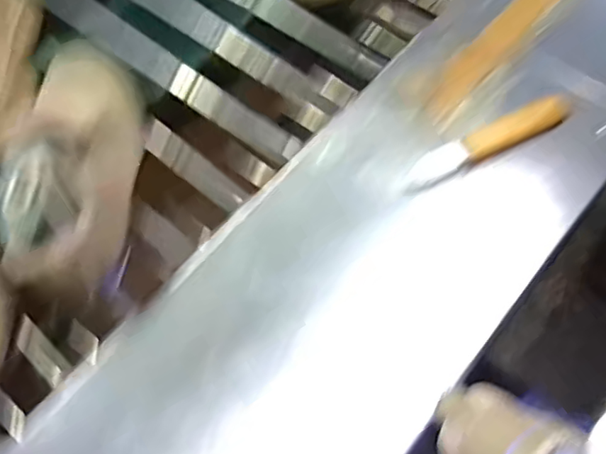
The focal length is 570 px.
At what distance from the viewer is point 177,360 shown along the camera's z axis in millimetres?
468

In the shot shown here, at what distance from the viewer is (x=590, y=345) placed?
42.00 inches

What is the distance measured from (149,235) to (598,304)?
92.8 centimetres

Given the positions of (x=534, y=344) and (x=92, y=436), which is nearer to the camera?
(x=92, y=436)

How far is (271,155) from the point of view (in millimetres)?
592

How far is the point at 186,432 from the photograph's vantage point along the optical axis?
46.4 cm

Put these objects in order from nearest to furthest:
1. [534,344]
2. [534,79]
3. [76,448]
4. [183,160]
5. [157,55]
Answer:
1. [76,448]
2. [534,79]
3. [183,160]
4. [157,55]
5. [534,344]

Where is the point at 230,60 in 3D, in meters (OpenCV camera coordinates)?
(-0.074, -0.181, 0.656)

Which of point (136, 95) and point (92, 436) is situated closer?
point (92, 436)

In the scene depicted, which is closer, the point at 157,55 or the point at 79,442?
the point at 79,442

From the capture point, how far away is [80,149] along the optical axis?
1.654 feet

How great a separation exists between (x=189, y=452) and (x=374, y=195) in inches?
10.23

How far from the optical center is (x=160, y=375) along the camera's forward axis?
1.523ft

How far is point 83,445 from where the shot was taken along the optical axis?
447 millimetres

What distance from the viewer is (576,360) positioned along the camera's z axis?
1.061 meters

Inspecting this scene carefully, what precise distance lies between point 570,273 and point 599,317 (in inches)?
4.17

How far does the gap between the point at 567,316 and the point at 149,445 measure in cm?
91.8

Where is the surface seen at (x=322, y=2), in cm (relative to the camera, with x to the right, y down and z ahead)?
(2.6, -24.5, 64.5)

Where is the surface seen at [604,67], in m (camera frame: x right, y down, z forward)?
(0.305, -0.161, 0.548)

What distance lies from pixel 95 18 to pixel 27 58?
94 mm

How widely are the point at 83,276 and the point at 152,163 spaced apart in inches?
5.97

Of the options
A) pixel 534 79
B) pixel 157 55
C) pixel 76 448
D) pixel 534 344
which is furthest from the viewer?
pixel 534 344

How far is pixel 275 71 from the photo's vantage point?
63.2 centimetres
